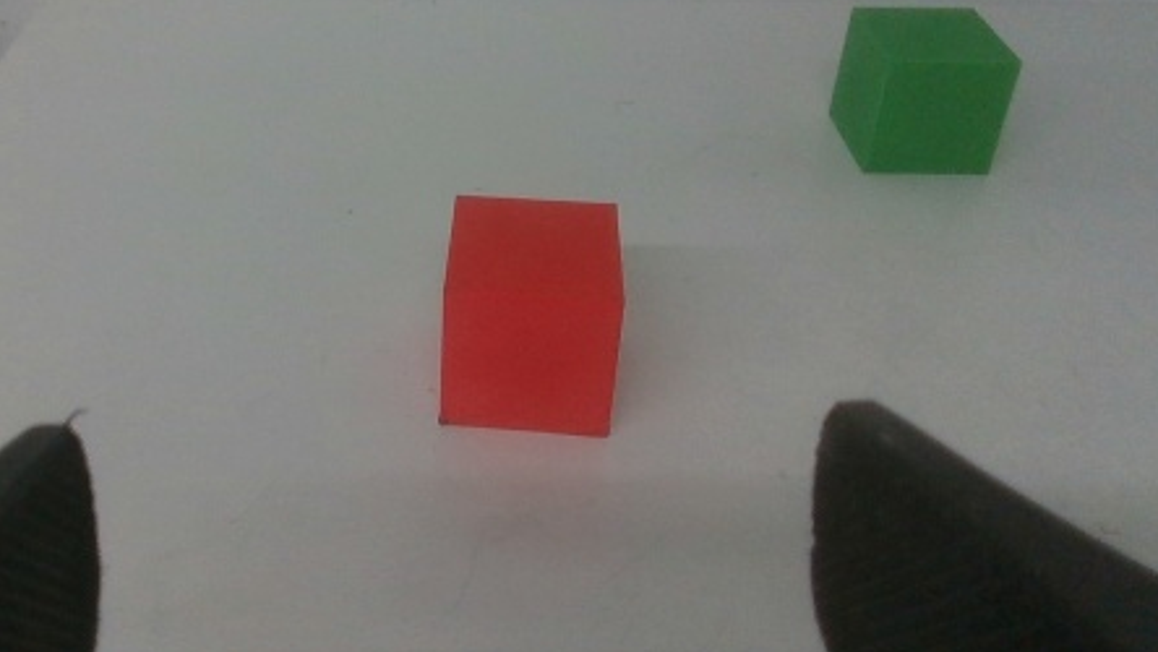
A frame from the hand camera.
Suppose something hits the small matte green cube @ (924, 89) on the side opposite the small matte bright-red cube @ (533, 316). Does the small matte green cube @ (924, 89) move left or right in the image?
Answer: Left
To correct an aim that landed on the small matte bright-red cube @ (533, 316) when the small matte green cube @ (924, 89) was the target, which way in the image should it move, right or left?
Answer: Right
